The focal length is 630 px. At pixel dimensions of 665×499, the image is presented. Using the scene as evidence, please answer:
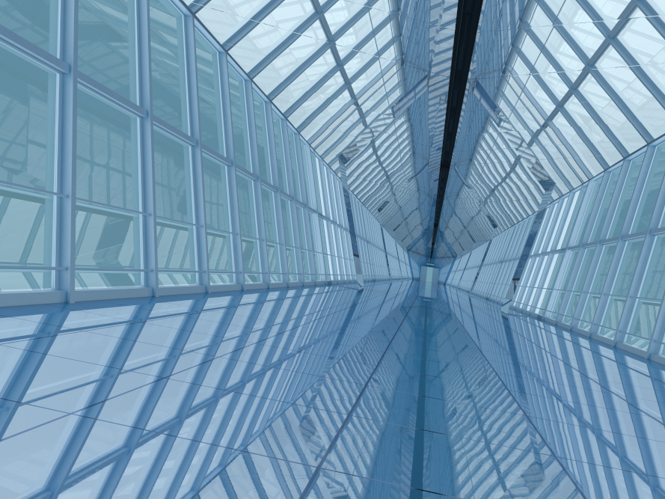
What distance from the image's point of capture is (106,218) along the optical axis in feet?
108

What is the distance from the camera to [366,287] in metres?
25.5

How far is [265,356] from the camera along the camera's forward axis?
5.11 meters

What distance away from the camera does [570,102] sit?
1080 cm

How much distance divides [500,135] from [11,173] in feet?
110

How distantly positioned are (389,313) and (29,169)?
31907 millimetres

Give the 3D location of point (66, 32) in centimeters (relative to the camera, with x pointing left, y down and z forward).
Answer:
(289, -226, 653)

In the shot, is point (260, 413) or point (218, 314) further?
point (218, 314)

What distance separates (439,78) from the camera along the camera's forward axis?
31.0 ft

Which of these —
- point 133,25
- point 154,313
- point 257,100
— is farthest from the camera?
point 133,25

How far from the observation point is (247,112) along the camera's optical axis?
14.5 meters

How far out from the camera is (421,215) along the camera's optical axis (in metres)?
34.9

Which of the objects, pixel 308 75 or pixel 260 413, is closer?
pixel 260 413

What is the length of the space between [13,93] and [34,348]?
4138 centimetres

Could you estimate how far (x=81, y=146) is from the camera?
35757 millimetres

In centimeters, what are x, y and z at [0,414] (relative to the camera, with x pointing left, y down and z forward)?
(124, 58, 269)

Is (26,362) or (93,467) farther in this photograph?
(26,362)

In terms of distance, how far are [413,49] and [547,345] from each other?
17.0 feet

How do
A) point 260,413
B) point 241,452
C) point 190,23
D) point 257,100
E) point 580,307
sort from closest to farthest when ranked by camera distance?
point 241,452 → point 260,413 → point 190,23 → point 580,307 → point 257,100

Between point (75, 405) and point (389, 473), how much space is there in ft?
4.30

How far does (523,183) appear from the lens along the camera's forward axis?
21243 millimetres

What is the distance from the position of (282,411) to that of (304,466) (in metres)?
0.82

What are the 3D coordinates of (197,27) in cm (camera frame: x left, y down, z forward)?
(253, -397, 1116)
